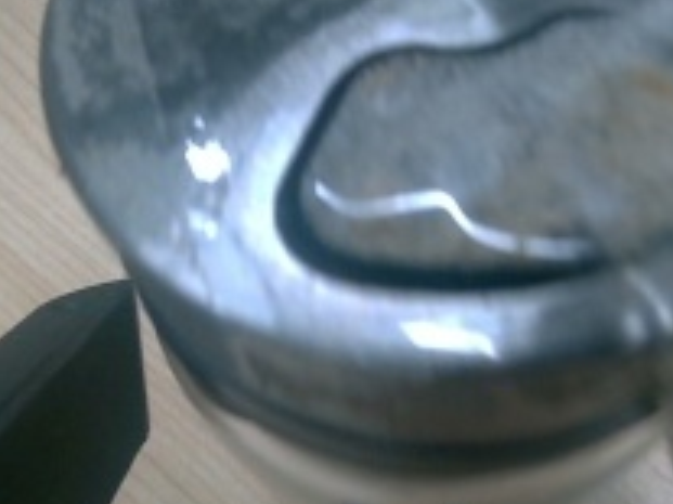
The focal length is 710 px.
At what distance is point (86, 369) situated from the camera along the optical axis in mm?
79

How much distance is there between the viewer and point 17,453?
0.065 metres

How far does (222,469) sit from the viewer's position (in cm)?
14.0

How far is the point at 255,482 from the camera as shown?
0.452 ft

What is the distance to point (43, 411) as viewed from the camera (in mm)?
69

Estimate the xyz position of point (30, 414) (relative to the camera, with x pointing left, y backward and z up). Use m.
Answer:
(0.028, -0.067, -0.015)

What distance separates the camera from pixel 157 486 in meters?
0.140

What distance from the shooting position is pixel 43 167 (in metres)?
0.183

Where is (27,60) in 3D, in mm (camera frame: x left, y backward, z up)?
(86, -202, 54)

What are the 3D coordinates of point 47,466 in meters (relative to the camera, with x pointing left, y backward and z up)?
(0.028, -0.070, -0.021)

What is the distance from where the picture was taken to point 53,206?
0.580ft

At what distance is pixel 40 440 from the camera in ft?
0.226
